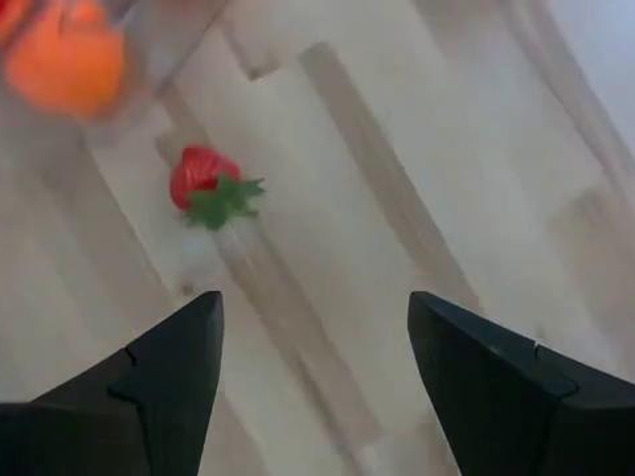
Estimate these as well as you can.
> How far does the point at (86, 58) lie from the point of view of this shot, in centimeters? Answer in JSON.
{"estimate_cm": 17.2}
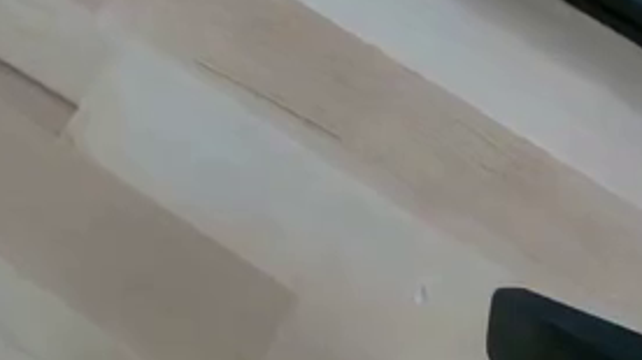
> How far does the point at (240, 314) lie from the point of view of this shot, in centimeters? Answer in JSON.
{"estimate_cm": 24.6}
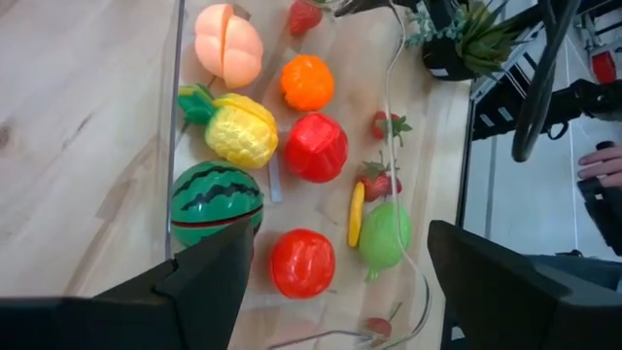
> How far does the point at (254, 145) lie from the point of view of this shot, in centimeters? Answer in JSON.
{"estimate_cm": 22.3}
